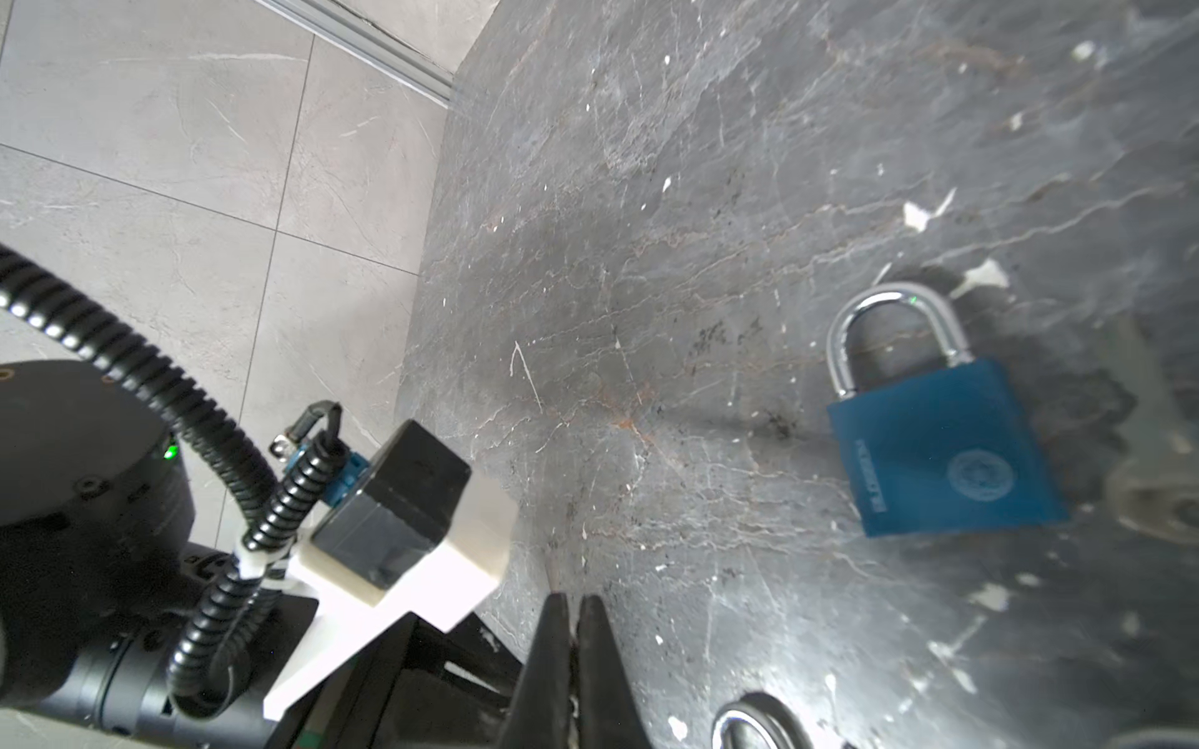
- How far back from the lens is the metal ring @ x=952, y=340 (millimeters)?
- 103 mm.
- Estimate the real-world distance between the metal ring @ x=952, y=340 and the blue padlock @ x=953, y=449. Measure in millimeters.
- 26 mm.
